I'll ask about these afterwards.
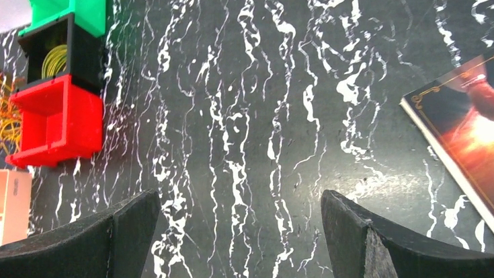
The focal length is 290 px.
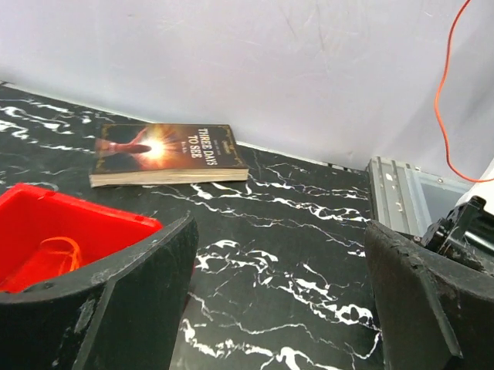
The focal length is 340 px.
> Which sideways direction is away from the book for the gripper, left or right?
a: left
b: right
b
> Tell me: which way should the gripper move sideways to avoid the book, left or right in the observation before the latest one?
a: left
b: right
a
